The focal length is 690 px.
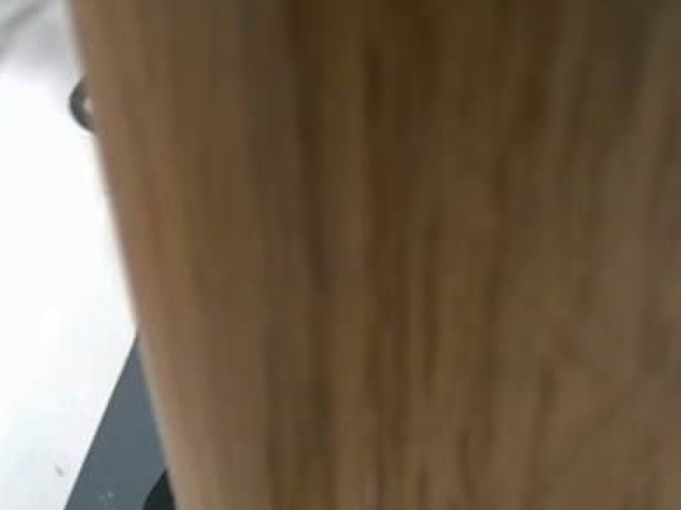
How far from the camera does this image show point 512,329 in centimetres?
4.9

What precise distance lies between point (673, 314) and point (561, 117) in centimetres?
1.6

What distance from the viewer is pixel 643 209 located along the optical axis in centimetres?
4.6

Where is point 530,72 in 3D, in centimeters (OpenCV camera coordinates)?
(1.2, -1.1, 4.3)

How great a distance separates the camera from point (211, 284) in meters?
0.048

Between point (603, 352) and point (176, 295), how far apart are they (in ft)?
0.101

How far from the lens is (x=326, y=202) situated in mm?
46

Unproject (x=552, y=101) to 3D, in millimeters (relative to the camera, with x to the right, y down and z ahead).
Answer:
(13, -10, 44)

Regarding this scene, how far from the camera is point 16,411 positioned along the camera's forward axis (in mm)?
227

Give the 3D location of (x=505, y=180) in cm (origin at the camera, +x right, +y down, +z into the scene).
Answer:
(1.1, -0.5, 4.6)

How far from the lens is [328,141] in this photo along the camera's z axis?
0.045m

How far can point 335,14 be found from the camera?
42 mm

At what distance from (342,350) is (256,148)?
1.6 centimetres

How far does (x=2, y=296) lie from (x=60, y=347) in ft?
0.111

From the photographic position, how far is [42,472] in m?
0.231

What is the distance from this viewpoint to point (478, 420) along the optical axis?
0.051 metres
